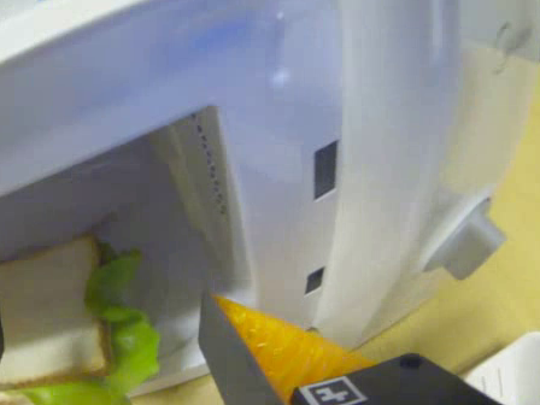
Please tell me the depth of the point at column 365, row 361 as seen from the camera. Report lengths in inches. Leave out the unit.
4.5
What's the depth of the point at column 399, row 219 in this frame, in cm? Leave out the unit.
14.1
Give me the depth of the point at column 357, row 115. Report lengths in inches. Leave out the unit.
4.4
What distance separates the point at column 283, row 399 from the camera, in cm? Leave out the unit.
9.3
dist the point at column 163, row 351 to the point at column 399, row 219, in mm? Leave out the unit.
159
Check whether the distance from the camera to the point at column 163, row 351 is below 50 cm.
yes
